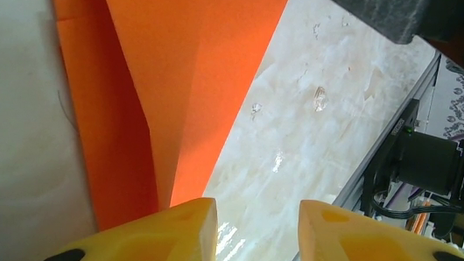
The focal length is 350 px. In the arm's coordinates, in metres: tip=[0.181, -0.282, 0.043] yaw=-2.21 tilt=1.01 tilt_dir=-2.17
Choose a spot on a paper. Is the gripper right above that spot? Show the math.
Paper: pixel (182, 52)
Spot straight below the gripper: (177, 177)
Offset right in the image ≈ 0.007 m
Offset up in the image ≈ 0.039 m
Image right, in the arm's axes = (cos(yaw), sin(yaw)) = (cos(-2.21), sin(-2.21)) = (-0.597, -0.803)
Image up, in the arm's axes = (-sin(yaw), cos(yaw)) = (0.803, -0.597)
Move = offset right × image right + offset up × image up = 0.007 × (-0.597, -0.803) + 0.039 × (0.803, -0.597) = (0.027, -0.029) m
Target = tip + move = (0.181, -0.282) + (0.027, -0.029) = (0.208, -0.311) m
Length of the move = √(0.027² + (-0.029)²) = 0.040 m
Lined up (within 0.02 m)? 0.040 ≥ 0.02, so no
